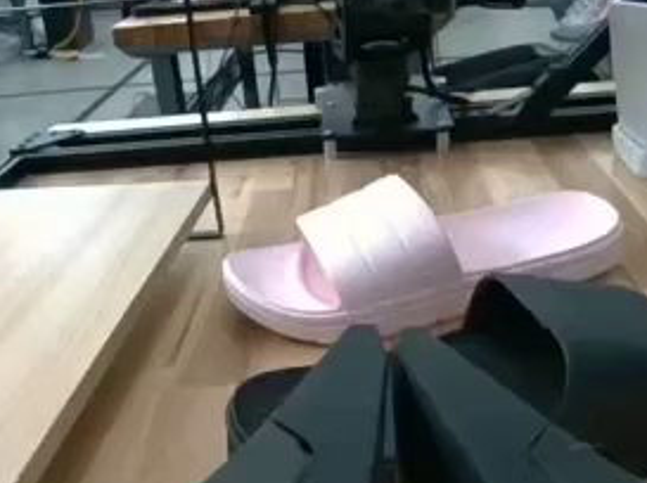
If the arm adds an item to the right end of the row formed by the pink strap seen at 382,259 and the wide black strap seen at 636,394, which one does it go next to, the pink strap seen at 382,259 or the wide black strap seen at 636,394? The wide black strap.
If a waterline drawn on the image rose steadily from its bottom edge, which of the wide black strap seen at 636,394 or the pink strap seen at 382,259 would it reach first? The wide black strap.
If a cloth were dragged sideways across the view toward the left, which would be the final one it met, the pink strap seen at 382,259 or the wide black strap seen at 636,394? The pink strap.
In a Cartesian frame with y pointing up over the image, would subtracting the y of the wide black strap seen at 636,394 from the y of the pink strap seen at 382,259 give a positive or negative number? Positive.
